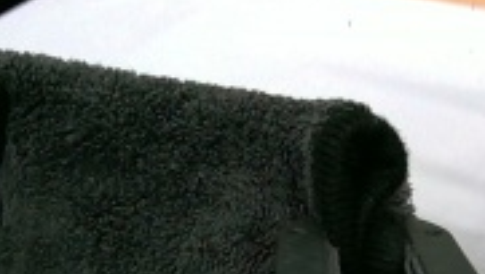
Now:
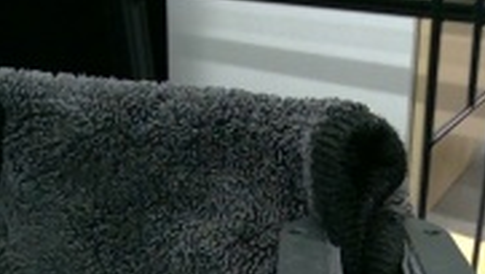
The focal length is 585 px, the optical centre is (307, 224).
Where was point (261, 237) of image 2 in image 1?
moved
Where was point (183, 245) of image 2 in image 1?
moved
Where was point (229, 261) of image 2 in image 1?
moved
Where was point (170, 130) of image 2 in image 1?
moved
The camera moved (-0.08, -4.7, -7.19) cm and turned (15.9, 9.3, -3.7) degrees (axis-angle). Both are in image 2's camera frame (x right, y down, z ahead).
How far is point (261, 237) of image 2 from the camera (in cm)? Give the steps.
Match in image 1: it moved, so can't triangulate
Depth: about 11.2 cm
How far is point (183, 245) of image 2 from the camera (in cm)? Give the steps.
Match in image 1: it moved, so can't triangulate
Depth: about 12.5 cm
